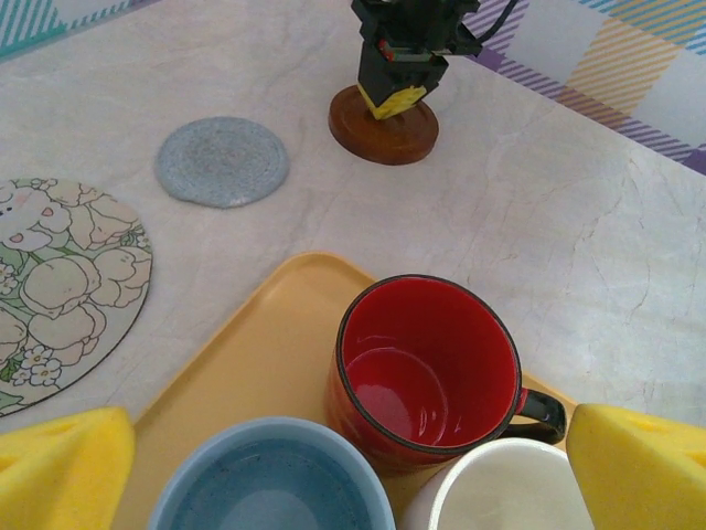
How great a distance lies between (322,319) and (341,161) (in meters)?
0.16

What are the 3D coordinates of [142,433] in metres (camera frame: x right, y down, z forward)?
(-0.113, 0.092, 0.238)

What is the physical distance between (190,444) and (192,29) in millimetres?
440

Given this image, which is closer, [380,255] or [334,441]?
[334,441]

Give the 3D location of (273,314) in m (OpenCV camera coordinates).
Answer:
(-0.050, 0.032, 0.294)

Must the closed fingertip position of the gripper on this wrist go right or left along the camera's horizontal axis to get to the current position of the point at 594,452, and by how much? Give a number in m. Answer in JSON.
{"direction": "right", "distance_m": 0.048}

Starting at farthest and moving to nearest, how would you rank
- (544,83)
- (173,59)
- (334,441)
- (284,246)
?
(544,83)
(173,59)
(284,246)
(334,441)

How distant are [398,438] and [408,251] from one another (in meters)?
0.19

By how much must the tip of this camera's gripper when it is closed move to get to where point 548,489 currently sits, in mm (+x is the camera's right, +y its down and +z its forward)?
(84, 59, 88)

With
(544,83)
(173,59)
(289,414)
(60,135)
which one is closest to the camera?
(289,414)

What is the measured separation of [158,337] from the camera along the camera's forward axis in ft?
0.91

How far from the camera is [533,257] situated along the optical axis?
14.34 inches

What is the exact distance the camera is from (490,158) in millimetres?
430

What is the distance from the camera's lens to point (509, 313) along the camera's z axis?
32.9 cm

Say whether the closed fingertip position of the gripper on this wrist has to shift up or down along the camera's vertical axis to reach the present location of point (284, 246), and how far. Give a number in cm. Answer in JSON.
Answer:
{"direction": "up", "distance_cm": 5.0}

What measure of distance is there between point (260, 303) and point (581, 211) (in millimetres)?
312

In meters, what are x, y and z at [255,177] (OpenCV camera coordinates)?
(-0.076, -0.074, 0.360)

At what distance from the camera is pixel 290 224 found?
344 millimetres

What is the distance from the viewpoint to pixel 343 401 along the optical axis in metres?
0.20

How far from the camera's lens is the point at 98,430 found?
0.08 m

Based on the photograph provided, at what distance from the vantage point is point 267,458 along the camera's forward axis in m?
0.23

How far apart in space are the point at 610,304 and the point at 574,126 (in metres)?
0.24

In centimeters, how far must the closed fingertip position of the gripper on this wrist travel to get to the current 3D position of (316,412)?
17.9

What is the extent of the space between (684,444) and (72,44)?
546 mm

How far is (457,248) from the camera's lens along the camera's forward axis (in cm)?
35.7

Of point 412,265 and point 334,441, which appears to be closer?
point 334,441

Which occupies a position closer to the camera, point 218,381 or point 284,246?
point 218,381
